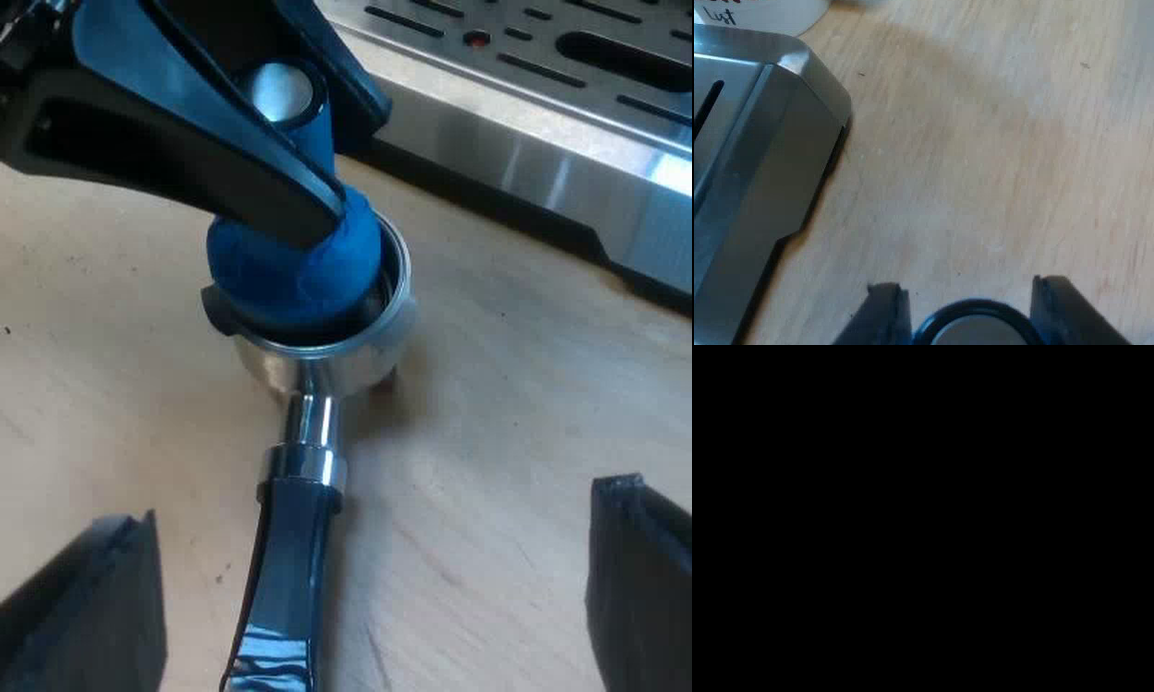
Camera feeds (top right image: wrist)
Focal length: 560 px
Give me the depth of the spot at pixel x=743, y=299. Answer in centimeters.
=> It's about 21.8 cm away.
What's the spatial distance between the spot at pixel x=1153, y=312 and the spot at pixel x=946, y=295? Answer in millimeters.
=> Straight line: 84 mm.
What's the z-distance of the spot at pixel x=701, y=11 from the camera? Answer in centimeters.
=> About 31.4 cm from the camera.
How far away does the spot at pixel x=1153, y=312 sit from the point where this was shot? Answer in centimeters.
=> Roughly 22.0 cm.
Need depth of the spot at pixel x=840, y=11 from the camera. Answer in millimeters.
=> I'd say 335 mm.
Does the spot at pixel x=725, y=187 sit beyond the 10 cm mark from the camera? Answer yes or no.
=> yes
